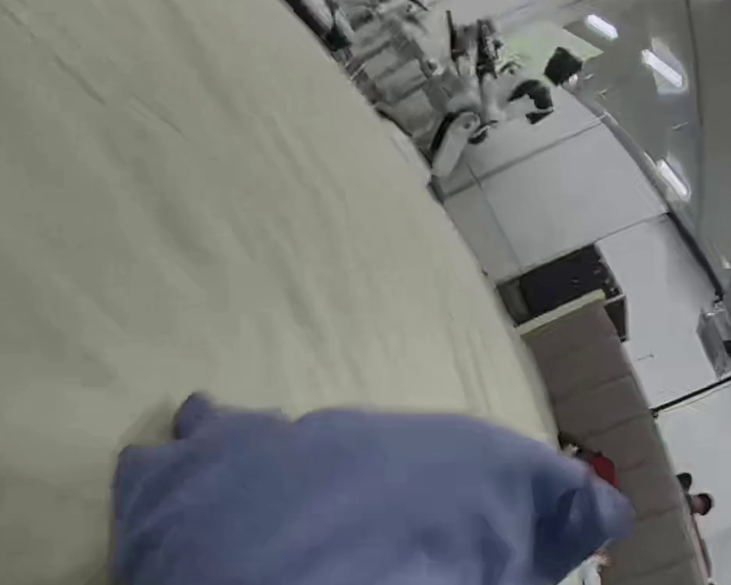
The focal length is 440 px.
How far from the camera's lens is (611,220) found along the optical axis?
9.640 ft

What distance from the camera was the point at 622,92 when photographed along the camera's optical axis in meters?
7.900

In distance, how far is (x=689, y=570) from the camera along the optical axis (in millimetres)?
900

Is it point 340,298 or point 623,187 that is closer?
point 340,298

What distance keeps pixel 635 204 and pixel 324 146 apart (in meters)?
3.219

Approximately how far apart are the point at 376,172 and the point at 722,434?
289.62 inches

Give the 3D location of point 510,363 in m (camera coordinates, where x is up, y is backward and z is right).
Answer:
(-0.149, -0.967, 0.329)

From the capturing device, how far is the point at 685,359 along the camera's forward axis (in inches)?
231.19

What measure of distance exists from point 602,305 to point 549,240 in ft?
5.527

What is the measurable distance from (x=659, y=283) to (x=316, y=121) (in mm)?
7893

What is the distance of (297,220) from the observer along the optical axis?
270mm

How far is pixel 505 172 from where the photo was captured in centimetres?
361.3

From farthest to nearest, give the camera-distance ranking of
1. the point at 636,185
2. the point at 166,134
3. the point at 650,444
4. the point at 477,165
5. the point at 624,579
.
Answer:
the point at 477,165, the point at 636,185, the point at 650,444, the point at 624,579, the point at 166,134

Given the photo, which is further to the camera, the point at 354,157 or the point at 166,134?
the point at 354,157

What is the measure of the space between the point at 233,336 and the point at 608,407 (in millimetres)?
1492

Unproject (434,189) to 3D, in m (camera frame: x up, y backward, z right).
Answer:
(0.662, -2.810, 0.436)

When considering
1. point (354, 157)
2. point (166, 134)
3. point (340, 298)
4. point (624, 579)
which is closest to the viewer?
point (166, 134)

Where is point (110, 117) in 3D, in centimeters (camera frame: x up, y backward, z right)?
(8.1, -16.4, -10.3)

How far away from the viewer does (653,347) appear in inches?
243.67

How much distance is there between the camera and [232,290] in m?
0.178

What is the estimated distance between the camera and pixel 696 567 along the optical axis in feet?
2.935

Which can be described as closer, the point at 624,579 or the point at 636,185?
the point at 624,579

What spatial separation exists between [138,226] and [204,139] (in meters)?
0.094
